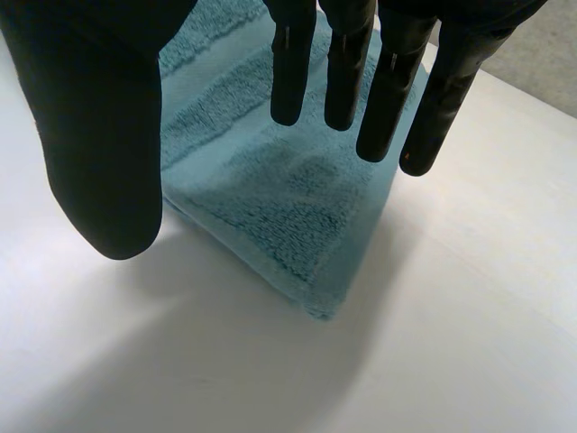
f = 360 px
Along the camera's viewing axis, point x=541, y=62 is 56 centimeters out.
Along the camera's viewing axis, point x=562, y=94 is 56 centimeters out.
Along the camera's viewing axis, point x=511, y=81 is 59 centimeters out.
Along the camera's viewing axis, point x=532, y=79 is 57 centimeters out.
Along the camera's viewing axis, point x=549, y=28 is 54 centimeters out.
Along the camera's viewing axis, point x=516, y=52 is 57 centimeters out.
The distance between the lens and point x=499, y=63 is 59 centimeters.
